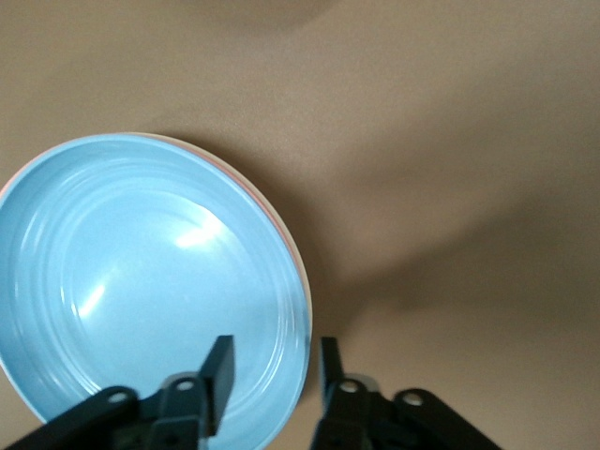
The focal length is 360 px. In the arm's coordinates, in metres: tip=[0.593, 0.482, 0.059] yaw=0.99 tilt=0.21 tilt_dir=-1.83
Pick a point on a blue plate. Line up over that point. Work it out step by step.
Blue plate: at (142, 252)
Where the gripper would land: (293, 325)
Gap right in the image ≈ -0.095 m
Gap up in the image ≈ 0.035 m
Image right, in the arm's axes = (cos(yaw), sin(yaw)) = (cos(0.99), sin(0.99)) = (0.549, 0.836)
Image up, in the arm's axes = (-sin(yaw), cos(yaw)) = (-0.836, 0.549)
Move = gap right × image right + gap up × image up = -0.095 × (0.549, 0.836) + 0.035 × (-0.836, 0.549) = (-0.081, -0.060) m
Goal = tip + move = (0.593, 0.482) + (-0.081, -0.060) = (0.512, 0.422) m
Length of the move = √((-0.081)² + (-0.060)²) = 0.101 m
Already lined up (within 0.02 m)? 0.101 ≥ 0.02, so no
